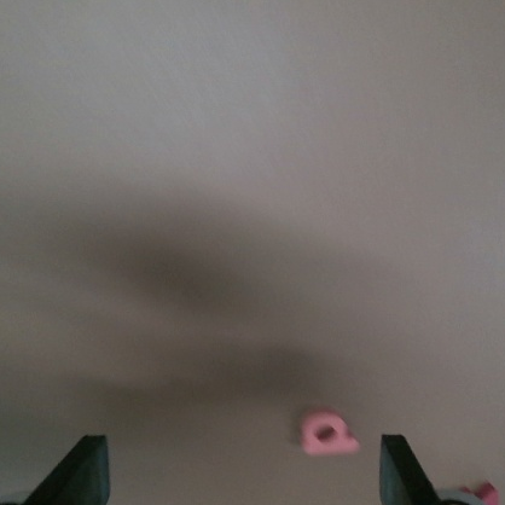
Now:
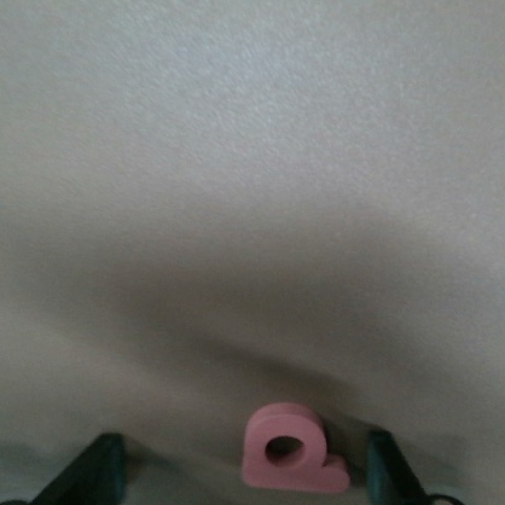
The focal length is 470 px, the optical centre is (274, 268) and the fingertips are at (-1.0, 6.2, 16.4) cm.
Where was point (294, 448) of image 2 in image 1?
[327, 432]
